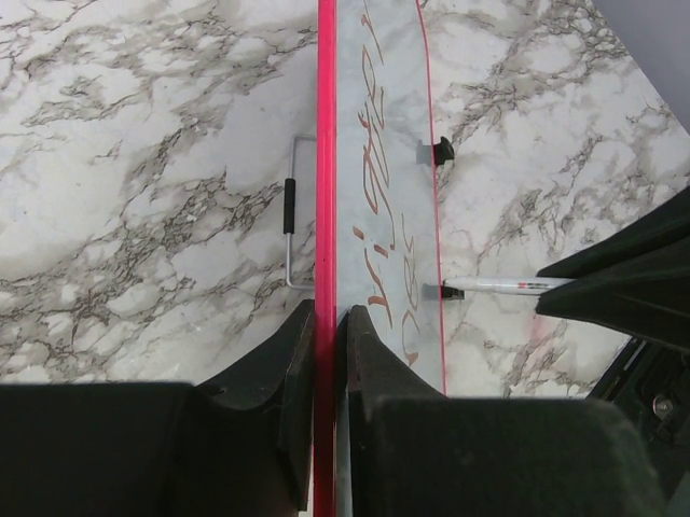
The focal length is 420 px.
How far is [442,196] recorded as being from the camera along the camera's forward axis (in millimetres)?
457

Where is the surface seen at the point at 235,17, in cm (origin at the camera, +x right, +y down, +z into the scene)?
(-11.3, -24.8, 42.2)

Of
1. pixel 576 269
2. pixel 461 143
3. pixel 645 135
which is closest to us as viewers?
pixel 576 269

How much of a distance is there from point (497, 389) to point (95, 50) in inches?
19.68

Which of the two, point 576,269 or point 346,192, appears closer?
point 346,192

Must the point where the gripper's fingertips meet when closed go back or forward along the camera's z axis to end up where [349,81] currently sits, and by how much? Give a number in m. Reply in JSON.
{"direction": "forward", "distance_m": 0.020}

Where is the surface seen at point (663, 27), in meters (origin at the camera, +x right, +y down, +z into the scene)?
(0.442, -0.331, 0.586)

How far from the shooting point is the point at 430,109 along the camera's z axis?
46.5cm

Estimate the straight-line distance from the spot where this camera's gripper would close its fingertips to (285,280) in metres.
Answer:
0.242

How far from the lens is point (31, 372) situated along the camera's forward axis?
1.026ft

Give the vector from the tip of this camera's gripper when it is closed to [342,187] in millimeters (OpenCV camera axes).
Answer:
(4, -46, 1)

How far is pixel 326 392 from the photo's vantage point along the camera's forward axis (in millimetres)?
118

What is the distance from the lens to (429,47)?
0.493m

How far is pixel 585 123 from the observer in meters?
0.550

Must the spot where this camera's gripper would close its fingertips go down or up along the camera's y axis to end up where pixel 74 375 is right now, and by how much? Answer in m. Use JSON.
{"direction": "down", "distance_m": 0.067}

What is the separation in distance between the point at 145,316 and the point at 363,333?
0.941 ft

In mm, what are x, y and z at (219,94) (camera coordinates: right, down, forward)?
(-123, -162, 401)

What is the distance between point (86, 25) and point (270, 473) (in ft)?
1.491

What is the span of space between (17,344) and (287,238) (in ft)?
0.734

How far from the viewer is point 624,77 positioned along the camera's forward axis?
594 mm

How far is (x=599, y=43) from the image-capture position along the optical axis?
59.2cm

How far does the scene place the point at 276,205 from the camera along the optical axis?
15.63 inches

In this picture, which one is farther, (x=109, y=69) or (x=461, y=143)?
(x=461, y=143)

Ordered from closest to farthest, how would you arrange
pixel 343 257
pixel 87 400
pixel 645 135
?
pixel 87 400 < pixel 343 257 < pixel 645 135

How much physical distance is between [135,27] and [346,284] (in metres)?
0.389

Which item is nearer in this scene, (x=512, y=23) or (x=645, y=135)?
(x=512, y=23)

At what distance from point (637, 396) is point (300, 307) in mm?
506
